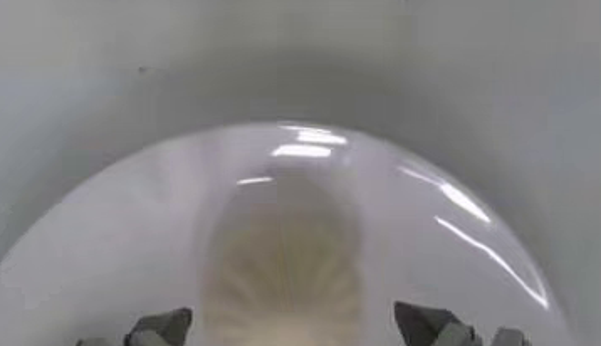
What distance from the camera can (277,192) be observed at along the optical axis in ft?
0.922

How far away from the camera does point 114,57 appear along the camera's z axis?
0.941 feet

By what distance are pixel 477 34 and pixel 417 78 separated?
4.7 centimetres

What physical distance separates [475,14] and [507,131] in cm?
7.1

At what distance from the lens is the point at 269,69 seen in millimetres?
301

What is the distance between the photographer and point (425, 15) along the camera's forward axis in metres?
0.323

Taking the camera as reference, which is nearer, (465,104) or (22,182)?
(22,182)

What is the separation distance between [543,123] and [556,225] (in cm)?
6.0

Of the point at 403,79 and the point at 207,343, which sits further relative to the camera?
the point at 403,79

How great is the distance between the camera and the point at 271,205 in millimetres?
282

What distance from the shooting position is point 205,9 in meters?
0.299

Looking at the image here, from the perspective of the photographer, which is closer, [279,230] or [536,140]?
[279,230]

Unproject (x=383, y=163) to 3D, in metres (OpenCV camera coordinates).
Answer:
(0.042, -0.004, 0.284)

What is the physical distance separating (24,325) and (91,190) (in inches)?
2.74

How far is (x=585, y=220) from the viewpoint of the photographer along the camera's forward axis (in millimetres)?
325

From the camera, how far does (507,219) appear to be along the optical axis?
0.315 metres

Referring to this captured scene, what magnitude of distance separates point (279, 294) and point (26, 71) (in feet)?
0.564

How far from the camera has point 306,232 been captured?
28.6 cm

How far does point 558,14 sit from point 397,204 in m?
0.159

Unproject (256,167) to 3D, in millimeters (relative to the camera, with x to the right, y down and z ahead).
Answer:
(-22, -3, 276)

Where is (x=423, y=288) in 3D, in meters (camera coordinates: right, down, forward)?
(0.065, 0.061, 0.294)
